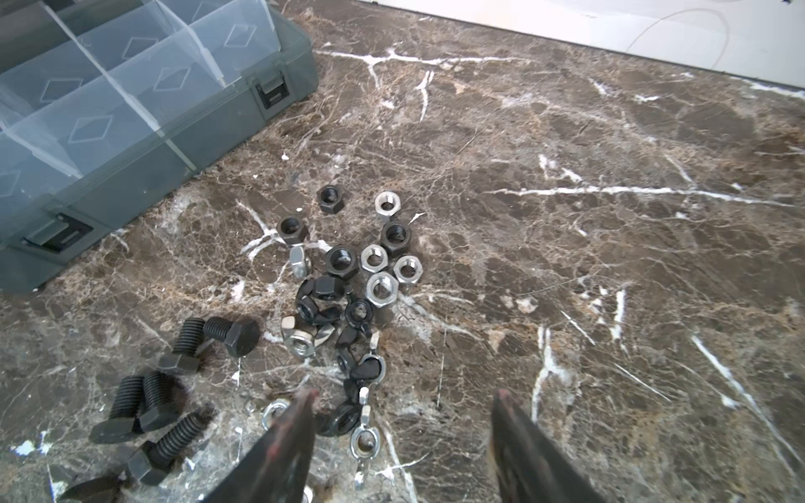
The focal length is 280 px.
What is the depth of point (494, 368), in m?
0.201
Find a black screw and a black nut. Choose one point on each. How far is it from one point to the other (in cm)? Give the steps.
Black screw: at (160, 414), depth ≈ 17.3 cm
Black nut: at (395, 238), depth ≈ 23.5 cm
Gap across the image ≈ 17.7 cm
Depth gap = 23.5 − 17.3 = 6.2 cm
Straight-line distance = √(gap across the image² + depth gap²) = √(17.7² + 6.2²) = 18.8 cm
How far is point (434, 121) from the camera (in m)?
0.287
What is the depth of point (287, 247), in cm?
23.3
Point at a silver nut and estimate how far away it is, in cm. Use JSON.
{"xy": [387, 201], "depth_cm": 24.8}
